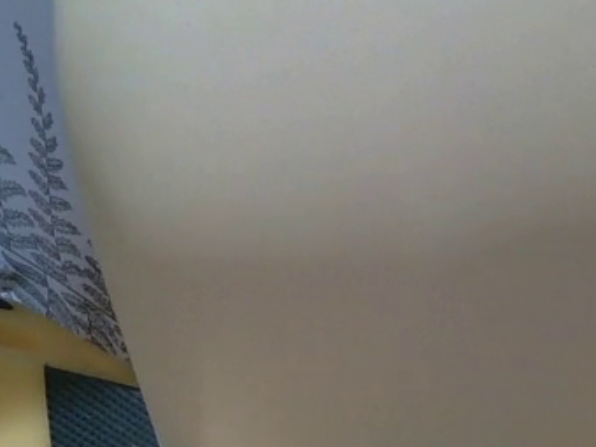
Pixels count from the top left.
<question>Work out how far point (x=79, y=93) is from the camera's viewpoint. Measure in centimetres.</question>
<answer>About 11.8 cm.</answer>
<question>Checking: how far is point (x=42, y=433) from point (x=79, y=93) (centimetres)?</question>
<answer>About 5.8 cm.</answer>
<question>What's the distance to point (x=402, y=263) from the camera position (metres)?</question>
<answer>About 0.082 m.</answer>
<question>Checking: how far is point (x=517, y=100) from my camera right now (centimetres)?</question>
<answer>About 6.6 cm.</answer>
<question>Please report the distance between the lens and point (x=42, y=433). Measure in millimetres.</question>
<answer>About 124 mm.</answer>
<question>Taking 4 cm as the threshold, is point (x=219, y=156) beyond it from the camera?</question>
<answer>Yes.</answer>
